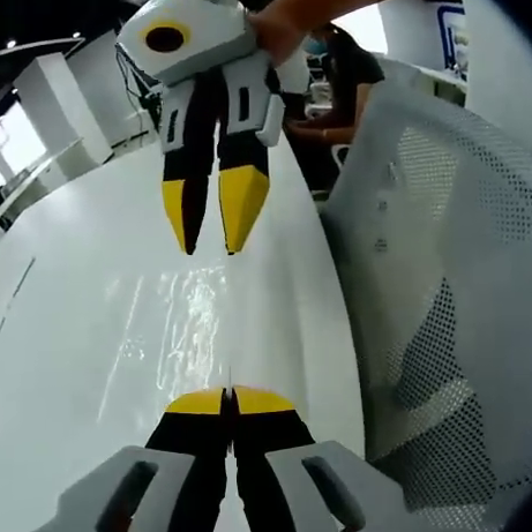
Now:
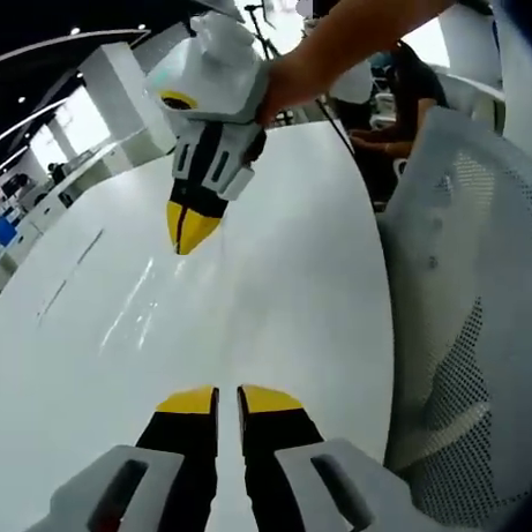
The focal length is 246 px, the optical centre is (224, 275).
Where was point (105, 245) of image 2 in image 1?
[42, 269]
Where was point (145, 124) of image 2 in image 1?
[80, 135]
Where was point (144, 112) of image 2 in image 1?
[78, 124]
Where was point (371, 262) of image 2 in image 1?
[318, 253]
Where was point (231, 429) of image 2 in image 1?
hidden
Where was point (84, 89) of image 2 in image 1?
[19, 105]
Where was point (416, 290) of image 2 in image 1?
[371, 277]
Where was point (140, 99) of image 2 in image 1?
[73, 111]
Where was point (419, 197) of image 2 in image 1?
[364, 180]
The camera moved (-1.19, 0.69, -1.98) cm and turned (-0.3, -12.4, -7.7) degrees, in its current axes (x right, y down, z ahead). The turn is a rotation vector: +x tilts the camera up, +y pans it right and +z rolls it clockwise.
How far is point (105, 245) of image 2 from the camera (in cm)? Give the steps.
Match in image 1: (42, 269)
Lens distortion: too large to triangulate
Depth by eye ≈ 49.9 cm
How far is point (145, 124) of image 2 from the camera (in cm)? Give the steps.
Match in image 1: (80, 135)
Lens distortion: too large to triangulate
Depth by eye ≈ 348.0 cm
